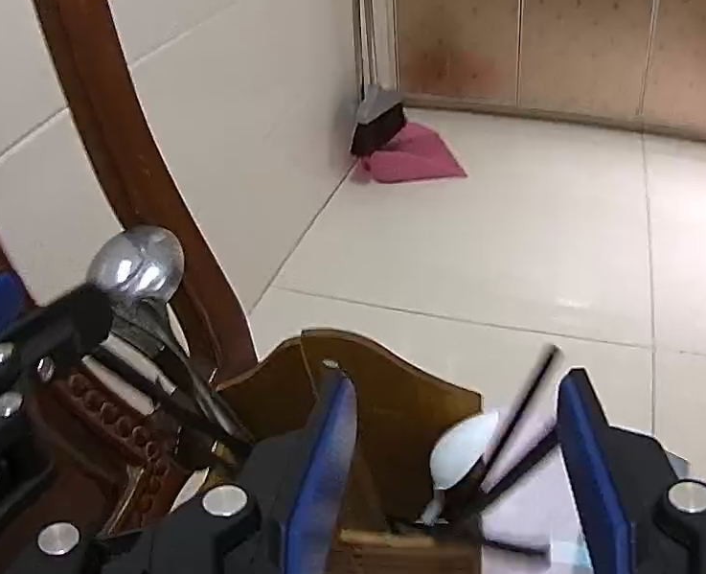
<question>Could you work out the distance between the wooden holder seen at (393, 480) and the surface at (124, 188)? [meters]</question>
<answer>0.228</answer>
